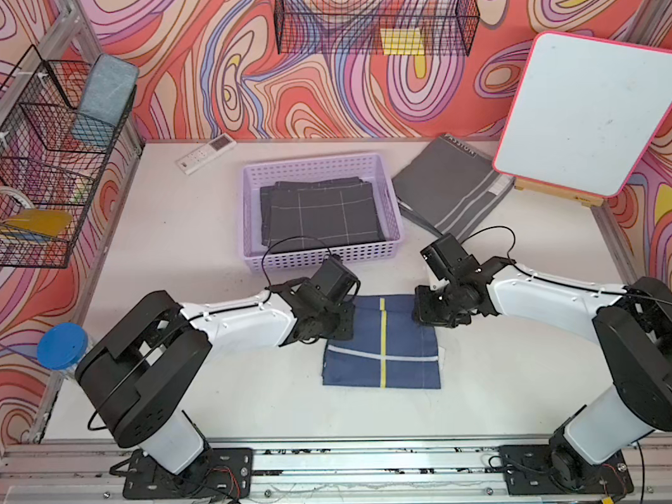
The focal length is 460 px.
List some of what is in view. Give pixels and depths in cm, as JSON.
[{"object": "dark grey checked pillowcase", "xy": [339, 212], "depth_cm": 105.0}, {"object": "pink framed whiteboard", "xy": [602, 128], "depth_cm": 95.2}, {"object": "grey folded cloth at back", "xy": [448, 175], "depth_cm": 113.9}, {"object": "white remote control", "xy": [220, 145], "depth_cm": 120.2}]
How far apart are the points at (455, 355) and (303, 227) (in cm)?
40.4
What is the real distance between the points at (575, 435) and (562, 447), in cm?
4.9
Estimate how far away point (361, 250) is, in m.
0.95
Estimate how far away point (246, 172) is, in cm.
106.7
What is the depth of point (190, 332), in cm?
48.7
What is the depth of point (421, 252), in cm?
78.0
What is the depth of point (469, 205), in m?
1.07
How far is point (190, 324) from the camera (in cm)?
49.0
